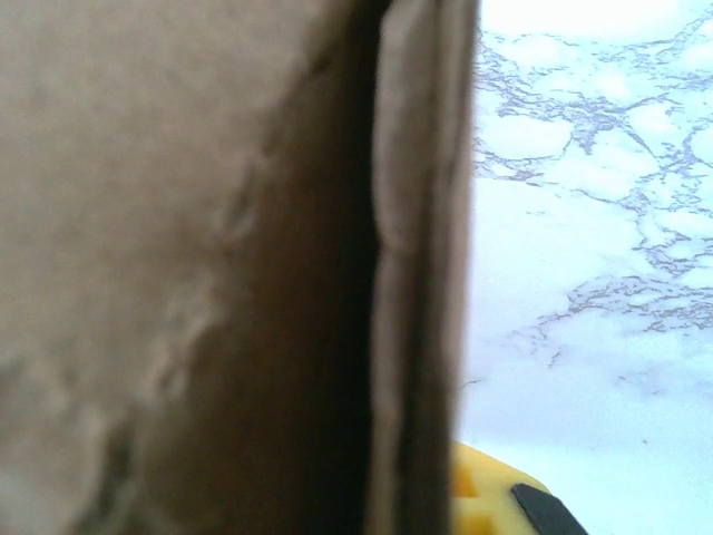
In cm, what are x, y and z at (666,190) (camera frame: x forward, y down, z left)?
(18.5, -3.5, -13.2)

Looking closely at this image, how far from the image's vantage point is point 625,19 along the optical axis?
0.215 meters

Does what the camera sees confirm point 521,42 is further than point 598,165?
Yes

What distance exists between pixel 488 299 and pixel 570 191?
0.202 feet

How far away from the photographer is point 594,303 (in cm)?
17.2

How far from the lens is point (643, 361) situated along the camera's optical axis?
0.536ft

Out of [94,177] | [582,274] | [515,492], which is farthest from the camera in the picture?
[94,177]

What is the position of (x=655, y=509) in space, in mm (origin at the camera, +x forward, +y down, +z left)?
(148, 81, -102)

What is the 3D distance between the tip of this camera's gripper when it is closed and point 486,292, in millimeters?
102

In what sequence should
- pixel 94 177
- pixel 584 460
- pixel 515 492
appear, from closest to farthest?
pixel 515 492 → pixel 584 460 → pixel 94 177

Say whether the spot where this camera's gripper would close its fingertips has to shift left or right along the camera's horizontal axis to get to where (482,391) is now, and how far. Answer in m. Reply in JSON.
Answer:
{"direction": "right", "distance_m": 0.047}

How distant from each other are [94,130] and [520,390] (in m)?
0.221

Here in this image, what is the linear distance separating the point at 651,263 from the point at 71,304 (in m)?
0.234

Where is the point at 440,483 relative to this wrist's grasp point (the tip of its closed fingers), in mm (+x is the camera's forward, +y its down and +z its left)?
(-24, -3, -13)

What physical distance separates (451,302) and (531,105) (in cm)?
10.2

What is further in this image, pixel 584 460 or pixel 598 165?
pixel 598 165

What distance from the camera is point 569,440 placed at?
0.513 ft

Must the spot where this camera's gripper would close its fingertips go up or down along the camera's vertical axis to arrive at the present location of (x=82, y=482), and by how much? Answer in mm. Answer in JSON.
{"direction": "down", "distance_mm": 36}

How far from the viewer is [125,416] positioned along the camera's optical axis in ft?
0.513

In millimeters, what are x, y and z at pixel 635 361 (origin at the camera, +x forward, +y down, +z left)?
(163, 34, -105)

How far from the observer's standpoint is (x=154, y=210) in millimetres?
191

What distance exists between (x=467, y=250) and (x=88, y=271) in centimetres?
15.9

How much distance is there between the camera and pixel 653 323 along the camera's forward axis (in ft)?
0.549

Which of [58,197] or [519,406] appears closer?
[519,406]

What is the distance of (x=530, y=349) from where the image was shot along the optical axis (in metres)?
0.168

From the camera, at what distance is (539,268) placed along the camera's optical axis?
178 millimetres

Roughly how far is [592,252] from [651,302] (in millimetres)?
29
